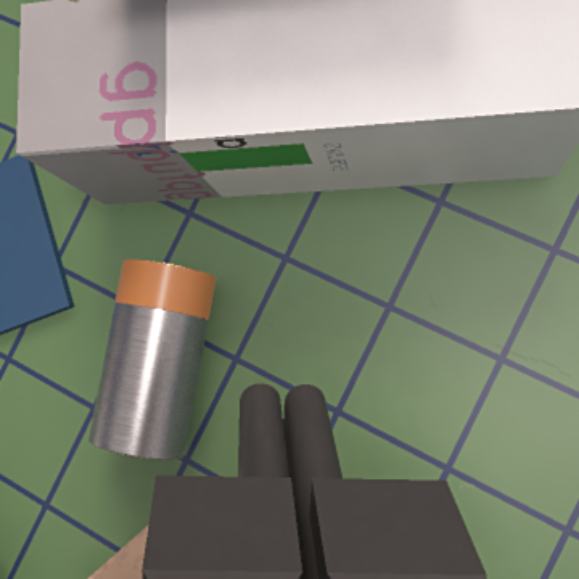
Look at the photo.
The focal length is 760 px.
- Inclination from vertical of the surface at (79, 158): 0 degrees
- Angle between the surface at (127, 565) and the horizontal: 0 degrees
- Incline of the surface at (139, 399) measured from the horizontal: 12 degrees
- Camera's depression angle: 79 degrees
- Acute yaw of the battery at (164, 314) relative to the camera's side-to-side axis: 80 degrees
